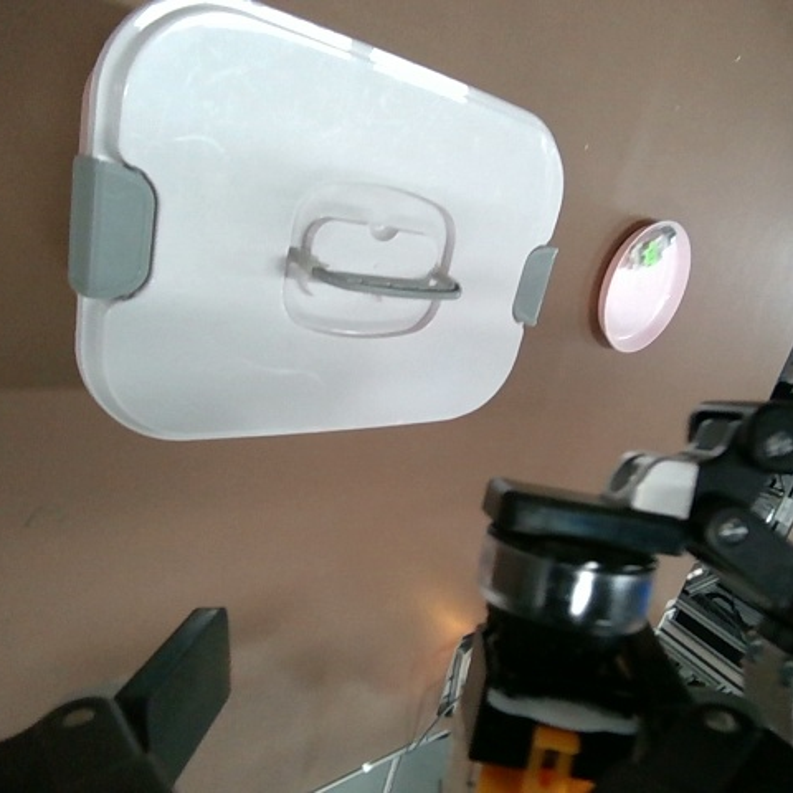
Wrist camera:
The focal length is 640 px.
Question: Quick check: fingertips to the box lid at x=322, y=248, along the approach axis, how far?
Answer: 23.3 centimetres more.

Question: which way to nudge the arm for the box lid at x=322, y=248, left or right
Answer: Hmm, left.

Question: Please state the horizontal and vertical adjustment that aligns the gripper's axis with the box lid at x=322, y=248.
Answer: You'd move 7.1 centimetres to the left and 13.5 centimetres up.

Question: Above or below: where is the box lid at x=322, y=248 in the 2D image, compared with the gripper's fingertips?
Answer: The box lid at x=322, y=248 appears above the gripper's fingertips in the 2D image.

